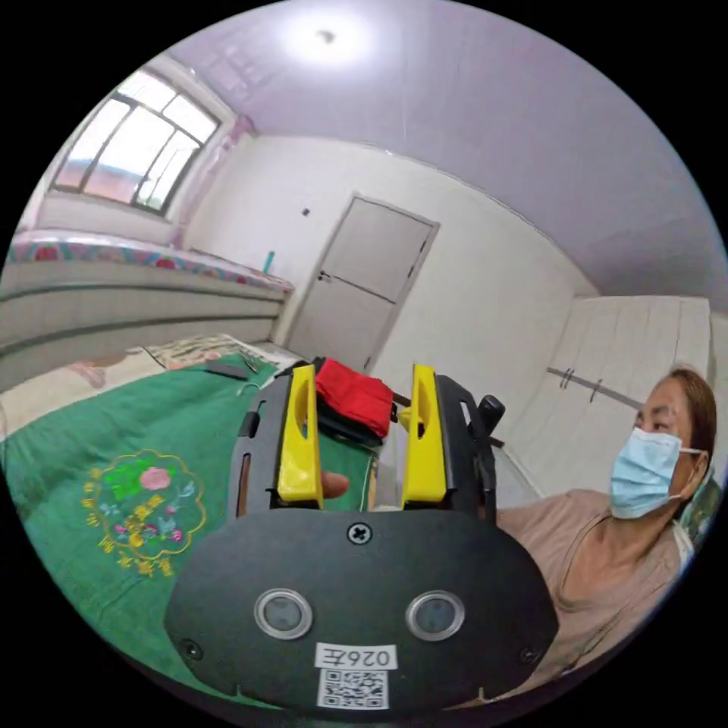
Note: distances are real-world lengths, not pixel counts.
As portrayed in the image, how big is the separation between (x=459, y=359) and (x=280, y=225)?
2.855m

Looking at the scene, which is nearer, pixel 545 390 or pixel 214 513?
pixel 214 513

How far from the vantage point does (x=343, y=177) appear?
2.088 m

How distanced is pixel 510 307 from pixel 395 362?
1.642m

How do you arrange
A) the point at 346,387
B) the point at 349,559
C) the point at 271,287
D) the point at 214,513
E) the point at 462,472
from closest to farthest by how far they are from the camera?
1. the point at 349,559
2. the point at 462,472
3. the point at 214,513
4. the point at 346,387
5. the point at 271,287

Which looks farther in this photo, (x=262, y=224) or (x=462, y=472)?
(x=262, y=224)

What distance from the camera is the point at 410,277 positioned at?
2.310 metres

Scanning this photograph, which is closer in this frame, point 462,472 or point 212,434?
point 462,472

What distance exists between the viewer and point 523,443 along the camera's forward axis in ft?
8.195

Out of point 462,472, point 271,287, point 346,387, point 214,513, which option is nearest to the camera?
point 462,472

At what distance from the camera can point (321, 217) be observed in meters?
2.230

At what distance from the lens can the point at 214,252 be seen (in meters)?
2.362

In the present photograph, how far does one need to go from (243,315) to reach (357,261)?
4.582ft

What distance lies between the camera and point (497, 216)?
2.029 m

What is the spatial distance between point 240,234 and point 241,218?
260 mm

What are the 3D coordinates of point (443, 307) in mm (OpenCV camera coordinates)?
(899, -737, 2345)

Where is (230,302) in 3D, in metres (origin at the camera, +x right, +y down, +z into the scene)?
(-1.177, -0.585, 1.580)

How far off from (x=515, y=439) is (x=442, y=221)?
3187 mm

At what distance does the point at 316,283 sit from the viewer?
2402 mm

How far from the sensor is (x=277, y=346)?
8.454 ft

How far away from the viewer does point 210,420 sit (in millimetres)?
496

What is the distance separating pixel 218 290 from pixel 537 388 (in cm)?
385.8

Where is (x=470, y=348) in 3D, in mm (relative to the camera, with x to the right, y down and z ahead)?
(1268, -270, 2418)
